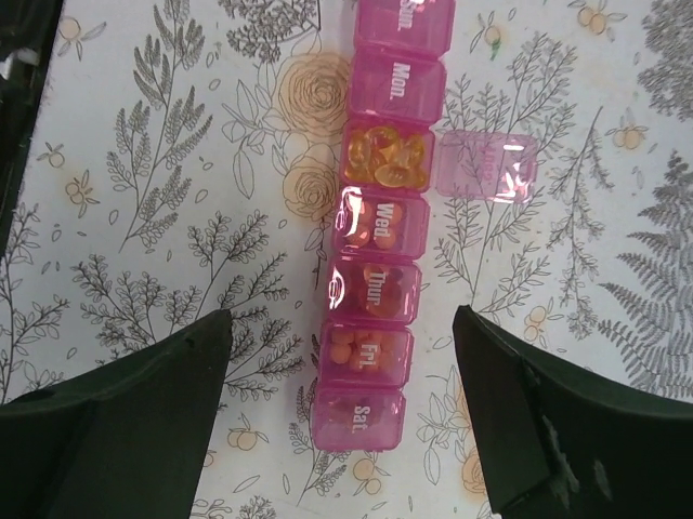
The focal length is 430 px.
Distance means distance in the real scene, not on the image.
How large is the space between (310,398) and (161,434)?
113 millimetres

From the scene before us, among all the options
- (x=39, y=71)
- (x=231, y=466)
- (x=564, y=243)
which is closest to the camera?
(x=39, y=71)

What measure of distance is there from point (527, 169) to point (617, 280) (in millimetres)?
85

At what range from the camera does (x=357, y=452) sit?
209mm

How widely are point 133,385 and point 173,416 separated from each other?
22 millimetres

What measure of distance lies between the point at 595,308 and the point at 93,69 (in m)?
0.26

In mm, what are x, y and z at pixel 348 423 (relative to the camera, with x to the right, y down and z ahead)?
(1, 68, 182)

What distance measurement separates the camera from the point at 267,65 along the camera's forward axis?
18.3 cm

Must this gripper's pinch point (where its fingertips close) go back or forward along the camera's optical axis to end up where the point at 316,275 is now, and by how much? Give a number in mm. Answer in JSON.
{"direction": "forward", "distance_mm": 47}

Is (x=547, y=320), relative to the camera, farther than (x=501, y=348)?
Yes

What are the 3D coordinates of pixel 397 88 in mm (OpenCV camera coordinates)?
(21, -71, 171)

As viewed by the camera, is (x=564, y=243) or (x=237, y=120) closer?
(x=237, y=120)

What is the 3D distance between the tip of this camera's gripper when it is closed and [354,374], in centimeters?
4.2

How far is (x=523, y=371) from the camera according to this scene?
9.3 cm

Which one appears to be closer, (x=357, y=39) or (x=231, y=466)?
(x=357, y=39)

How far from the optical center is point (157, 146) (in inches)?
7.00

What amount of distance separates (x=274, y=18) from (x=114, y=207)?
0.10m

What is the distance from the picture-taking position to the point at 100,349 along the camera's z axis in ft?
0.60

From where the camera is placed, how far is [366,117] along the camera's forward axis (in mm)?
171

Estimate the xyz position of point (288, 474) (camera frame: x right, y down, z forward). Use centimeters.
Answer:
(-2.8, 10.1, 20.4)

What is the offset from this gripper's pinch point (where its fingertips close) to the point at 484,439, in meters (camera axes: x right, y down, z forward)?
(0.040, 0.030, -0.030)

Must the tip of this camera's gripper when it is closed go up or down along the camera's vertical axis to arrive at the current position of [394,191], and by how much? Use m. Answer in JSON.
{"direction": "up", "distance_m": 0.049}

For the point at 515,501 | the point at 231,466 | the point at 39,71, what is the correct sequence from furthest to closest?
the point at 231,466, the point at 39,71, the point at 515,501

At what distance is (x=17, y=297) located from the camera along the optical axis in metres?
0.17

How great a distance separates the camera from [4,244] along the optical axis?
17.1 centimetres

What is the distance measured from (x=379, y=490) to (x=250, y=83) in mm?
203

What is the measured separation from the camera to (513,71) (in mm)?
205
